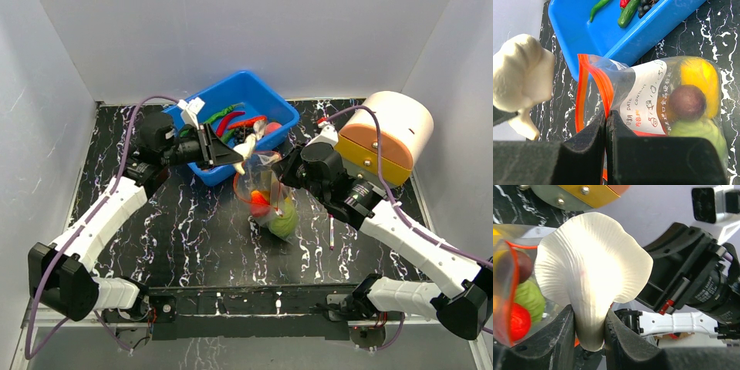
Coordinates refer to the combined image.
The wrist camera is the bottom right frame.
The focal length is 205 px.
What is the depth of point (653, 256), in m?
0.22
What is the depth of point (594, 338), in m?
0.13
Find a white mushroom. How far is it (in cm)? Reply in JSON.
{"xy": [593, 263], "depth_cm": 12.9}
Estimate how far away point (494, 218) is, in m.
0.42
